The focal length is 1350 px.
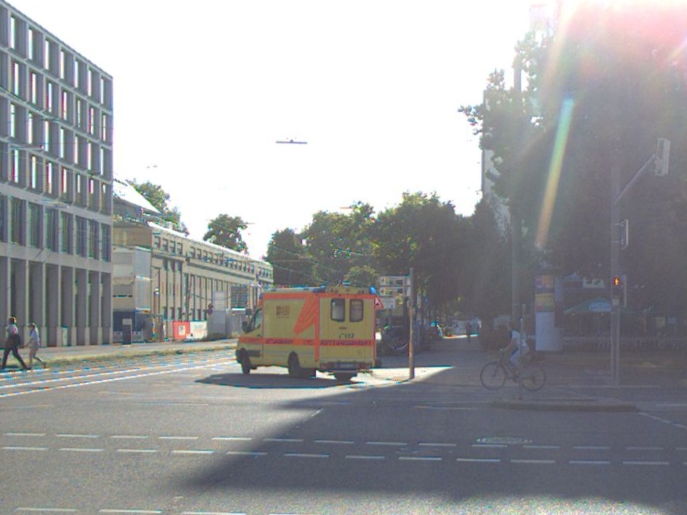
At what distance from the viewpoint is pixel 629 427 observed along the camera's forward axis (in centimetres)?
2051

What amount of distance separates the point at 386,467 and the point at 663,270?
3270 centimetres

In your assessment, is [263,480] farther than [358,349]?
No

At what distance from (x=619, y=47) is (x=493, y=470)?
36834 millimetres

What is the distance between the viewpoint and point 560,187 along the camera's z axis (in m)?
45.8

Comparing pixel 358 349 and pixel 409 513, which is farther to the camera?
pixel 358 349

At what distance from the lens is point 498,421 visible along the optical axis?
21638 mm

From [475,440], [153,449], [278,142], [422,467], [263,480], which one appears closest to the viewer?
[263,480]

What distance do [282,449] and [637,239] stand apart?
1183 inches

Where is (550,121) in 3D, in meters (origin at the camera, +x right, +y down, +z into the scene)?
(7.81, -4.91, 50.53)

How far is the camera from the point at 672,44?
43750mm

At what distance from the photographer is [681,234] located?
43.2 meters

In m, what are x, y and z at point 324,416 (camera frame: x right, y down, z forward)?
(-0.32, 2.54, 22.74)

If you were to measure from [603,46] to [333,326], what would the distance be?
48.9 ft

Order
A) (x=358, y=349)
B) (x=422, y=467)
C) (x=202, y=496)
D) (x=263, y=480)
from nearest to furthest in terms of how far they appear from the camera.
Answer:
(x=202, y=496)
(x=263, y=480)
(x=422, y=467)
(x=358, y=349)

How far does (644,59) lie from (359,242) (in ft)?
105

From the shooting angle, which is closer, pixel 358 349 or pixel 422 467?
pixel 422 467

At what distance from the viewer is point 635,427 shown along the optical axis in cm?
2035

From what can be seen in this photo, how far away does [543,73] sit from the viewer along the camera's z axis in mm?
51257

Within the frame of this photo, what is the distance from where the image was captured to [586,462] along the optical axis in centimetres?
1595

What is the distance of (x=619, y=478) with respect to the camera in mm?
14145

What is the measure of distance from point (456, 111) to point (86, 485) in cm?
4034

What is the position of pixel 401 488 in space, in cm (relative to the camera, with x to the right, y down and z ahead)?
(57, 218, 1327)
